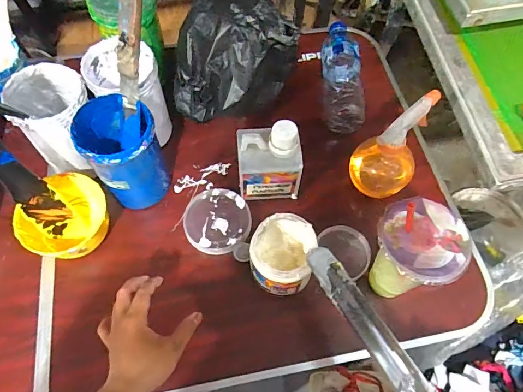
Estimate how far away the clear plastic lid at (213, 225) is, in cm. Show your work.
Opposite edges: (182, 221), (252, 221)
Physical size: about 10.1 cm
Size in the image = 252 - 182 = 70 px
Focal length: about 390 px
Distance from the camera = focal length * physical size / size in the image = 390 * 10.1 / 70 = 56.3 cm
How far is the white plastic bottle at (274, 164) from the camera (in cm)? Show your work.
Opposite edges: (280, 120), (280, 198)
Physical size: about 10.9 cm
Size in the image = 198 - 120 = 78 px
Distance from the camera = focal length * physical size / size in the image = 390 * 10.9 / 78 = 54.5 cm
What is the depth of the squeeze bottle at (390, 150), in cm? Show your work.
Opposite edges: (348, 168), (441, 97)
Physical size: about 16.0 cm
Size in the image = sqrt((441 - 348)^2 + (168 - 97)^2) = 117 px
Distance from the camera = focal length * physical size / size in the image = 390 * 16.0 / 117 = 53.3 cm
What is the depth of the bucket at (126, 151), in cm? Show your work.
Opposite edges: (87, 101), (163, 197)
Physical size: about 16.9 cm
Size in the image = sqrt((163 - 87)^2 + (197 - 101)^2) = 122 px
Distance from the camera = focal length * physical size / size in the image = 390 * 16.9 / 122 = 54.0 cm
